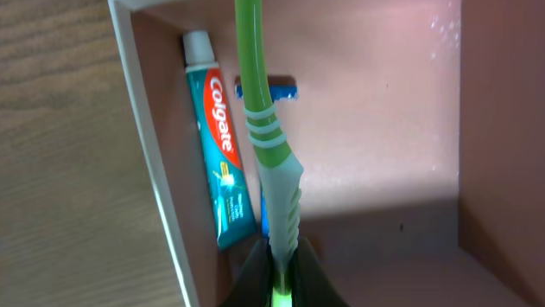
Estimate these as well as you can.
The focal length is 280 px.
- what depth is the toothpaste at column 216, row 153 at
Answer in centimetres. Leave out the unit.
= 18.4
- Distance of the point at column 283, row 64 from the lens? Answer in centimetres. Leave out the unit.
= 19.1
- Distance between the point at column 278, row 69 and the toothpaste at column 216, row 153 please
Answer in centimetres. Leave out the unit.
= 7.1
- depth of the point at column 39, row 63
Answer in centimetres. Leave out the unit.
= 18.8
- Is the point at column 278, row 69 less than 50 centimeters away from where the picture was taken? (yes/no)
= Yes
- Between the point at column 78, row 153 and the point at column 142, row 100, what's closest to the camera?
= point at column 142, row 100
